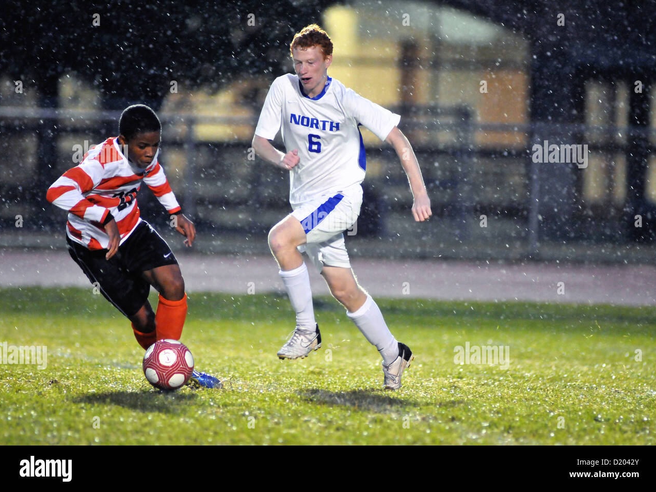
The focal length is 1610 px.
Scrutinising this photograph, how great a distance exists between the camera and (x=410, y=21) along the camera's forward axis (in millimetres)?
33686

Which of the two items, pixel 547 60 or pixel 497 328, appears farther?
pixel 547 60

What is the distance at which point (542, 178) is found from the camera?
29.2 m

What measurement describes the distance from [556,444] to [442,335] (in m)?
7.76

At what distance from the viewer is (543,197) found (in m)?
28.6

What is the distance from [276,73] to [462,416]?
2130 cm

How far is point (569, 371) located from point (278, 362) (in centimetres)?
204

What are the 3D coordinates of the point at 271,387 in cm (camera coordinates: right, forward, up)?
(-32, 913, -81)

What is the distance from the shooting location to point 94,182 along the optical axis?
831cm

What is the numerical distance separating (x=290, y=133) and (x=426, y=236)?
18.1 metres

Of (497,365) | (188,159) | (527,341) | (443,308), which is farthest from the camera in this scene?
(188,159)

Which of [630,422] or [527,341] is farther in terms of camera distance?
[527,341]

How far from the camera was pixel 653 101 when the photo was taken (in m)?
30.9

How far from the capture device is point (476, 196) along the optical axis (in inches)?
1113

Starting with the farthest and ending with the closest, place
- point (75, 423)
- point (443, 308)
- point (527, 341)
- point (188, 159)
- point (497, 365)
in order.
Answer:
point (188, 159) → point (443, 308) → point (527, 341) → point (497, 365) → point (75, 423)

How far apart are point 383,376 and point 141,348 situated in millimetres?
2834

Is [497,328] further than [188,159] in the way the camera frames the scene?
No

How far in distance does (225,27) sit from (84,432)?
21669 mm

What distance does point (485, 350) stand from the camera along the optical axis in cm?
1273

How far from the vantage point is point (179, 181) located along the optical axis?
1080 inches

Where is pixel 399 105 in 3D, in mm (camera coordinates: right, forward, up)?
(1406, 31468, 2752)

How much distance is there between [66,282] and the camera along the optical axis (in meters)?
19.8

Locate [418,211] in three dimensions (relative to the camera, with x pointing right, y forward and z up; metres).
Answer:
(0.46, 8.12, 0.17)
